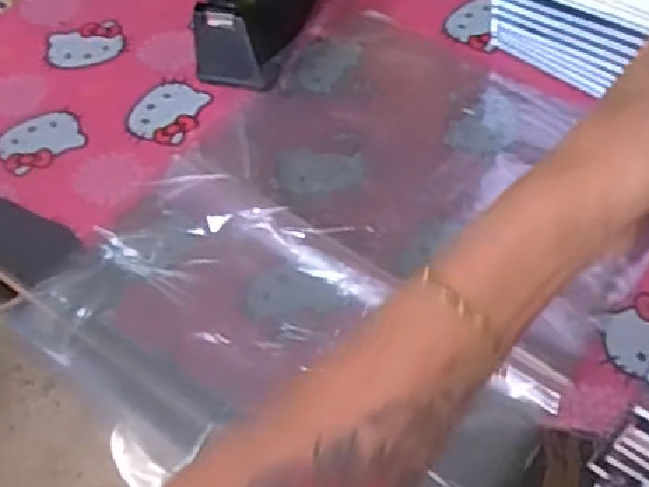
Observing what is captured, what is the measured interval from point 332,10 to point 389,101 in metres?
0.153

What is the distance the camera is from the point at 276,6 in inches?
33.37

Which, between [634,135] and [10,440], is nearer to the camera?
[634,135]

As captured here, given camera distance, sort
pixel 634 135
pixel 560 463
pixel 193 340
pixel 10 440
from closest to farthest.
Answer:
pixel 634 135 < pixel 560 463 < pixel 193 340 < pixel 10 440

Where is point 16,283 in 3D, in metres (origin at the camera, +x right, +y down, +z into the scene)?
(-0.264, 0.033, 0.762)

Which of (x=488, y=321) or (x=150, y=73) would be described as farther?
(x=150, y=73)

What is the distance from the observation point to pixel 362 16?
922mm

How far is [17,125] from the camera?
880mm

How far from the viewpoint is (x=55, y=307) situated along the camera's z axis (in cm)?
74.8

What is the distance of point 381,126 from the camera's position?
0.828 m

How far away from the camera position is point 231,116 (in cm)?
84.5

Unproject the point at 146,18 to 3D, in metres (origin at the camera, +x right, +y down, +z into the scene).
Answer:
(-0.202, -0.254, 0.975)

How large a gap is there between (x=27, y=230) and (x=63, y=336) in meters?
0.104

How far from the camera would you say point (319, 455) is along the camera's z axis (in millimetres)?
319

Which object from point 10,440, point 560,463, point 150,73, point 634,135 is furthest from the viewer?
point 10,440

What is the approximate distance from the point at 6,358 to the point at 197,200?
1177 millimetres

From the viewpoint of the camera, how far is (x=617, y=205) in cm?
30.8

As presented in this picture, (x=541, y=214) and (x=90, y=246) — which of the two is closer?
(x=541, y=214)

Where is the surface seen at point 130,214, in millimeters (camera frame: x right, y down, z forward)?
(-172, -26, 782)

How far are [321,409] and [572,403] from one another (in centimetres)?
36.5

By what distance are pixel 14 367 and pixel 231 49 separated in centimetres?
118.9

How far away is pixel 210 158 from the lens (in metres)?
0.807

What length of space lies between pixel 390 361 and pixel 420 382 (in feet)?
0.043
